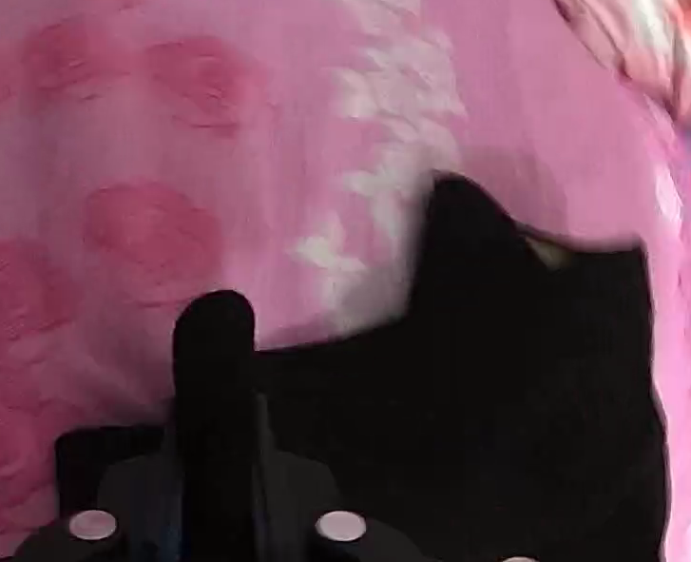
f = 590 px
- camera depth of point column 16, row 36: 5.8 inches
- which nearer point column 584, row 85 vs point column 215, row 224: Point column 215, row 224
- point-to-point distance point column 374, row 114–point column 316, row 518: 6.5 inches
- point column 464, row 405 compared to point column 316, row 518, nearer: Point column 316, row 518
- point column 374, row 114 distance from viewpoint: 8.4 inches
- depth at point column 257, row 285: 6.5 inches
